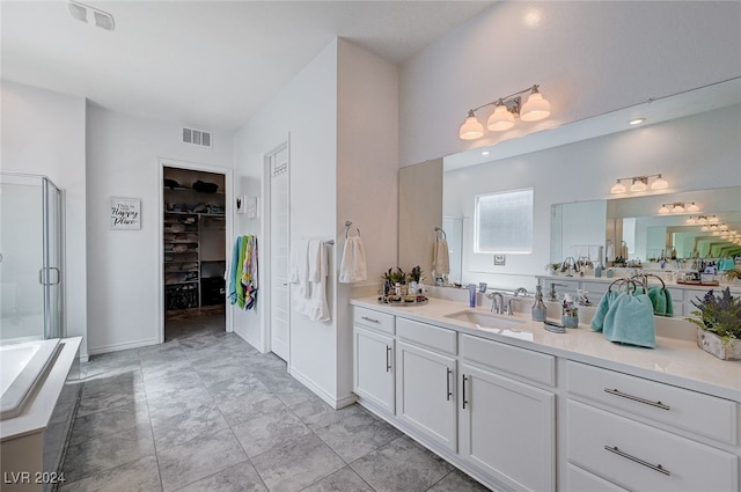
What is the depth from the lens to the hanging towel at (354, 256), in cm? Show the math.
Opposite edges: (353, 235), (353, 283)
Physical size parallel to the image plane ≈ 37.6 cm
Size in the image = 283 - 235 = 48 px
Focal length ≈ 310 px
Depth = focal length · physical size / size in the image = 310 · 37.6 / 48 = 242.8 cm
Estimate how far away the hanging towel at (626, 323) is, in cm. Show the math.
Opposite edges: (629, 292), (629, 345)
Physical size parallel to the image plane ≈ 23.5 cm
Size in the image = 345 - 292 = 53 px
Depth = focal length · physical size / size in the image = 310 · 23.5 / 53 = 137.5 cm
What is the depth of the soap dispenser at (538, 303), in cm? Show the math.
Opposite edges: (538, 285), (538, 321)
Physical size parallel to the image plane ≈ 22.4 cm
Size in the image = 321 - 285 = 36 px
Depth = focal length · physical size / size in the image = 310 · 22.4 / 36 = 192.9 cm
